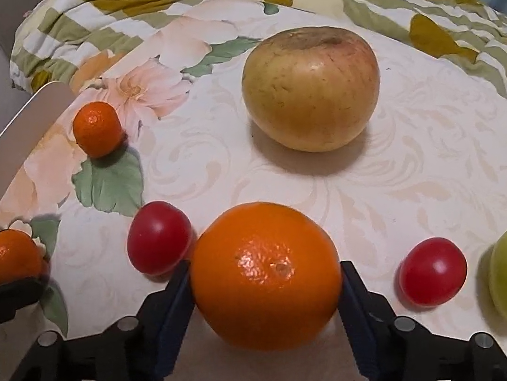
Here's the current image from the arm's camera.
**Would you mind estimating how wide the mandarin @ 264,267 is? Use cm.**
5.5

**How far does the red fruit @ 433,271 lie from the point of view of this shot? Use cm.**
10.5

